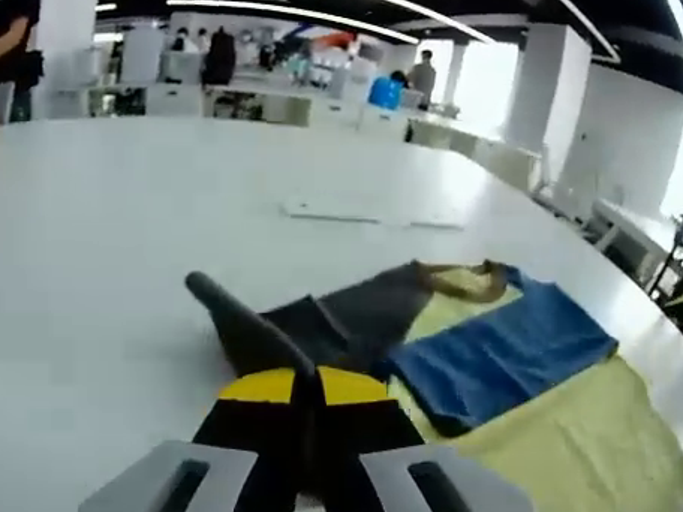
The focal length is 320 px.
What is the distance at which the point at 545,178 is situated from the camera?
113.06 inches

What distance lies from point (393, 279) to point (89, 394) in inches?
11.16

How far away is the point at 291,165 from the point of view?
0.566 metres

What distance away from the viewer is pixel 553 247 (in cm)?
52.8

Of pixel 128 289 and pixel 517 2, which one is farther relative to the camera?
pixel 517 2

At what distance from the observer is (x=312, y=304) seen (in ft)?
0.849

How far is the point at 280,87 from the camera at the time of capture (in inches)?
93.19

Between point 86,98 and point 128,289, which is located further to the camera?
point 86,98

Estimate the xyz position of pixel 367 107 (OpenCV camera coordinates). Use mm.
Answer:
(218, -1107, 2199)

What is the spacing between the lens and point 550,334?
0.286 meters

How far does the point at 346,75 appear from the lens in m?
2.114

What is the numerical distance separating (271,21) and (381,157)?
6084mm

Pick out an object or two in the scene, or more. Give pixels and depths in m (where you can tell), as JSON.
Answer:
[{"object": "flat white sheet", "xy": [373, 211], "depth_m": 0.463}, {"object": "blue panel", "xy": [501, 349], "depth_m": 0.255}, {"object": "dark grey sleeve", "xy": [261, 331], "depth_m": 0.132}, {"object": "yellow garment", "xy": [568, 458]}, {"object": "white table", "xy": [66, 271], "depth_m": 0.211}, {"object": "tan collar", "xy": [480, 280], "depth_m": 0.351}]

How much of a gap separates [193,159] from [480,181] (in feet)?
2.371

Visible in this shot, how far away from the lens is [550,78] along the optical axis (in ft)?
9.930

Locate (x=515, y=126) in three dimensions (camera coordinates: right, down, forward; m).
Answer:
(2.535, -1.759, 3.764)

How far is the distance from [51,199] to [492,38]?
6.295 meters

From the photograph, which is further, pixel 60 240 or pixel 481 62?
pixel 481 62
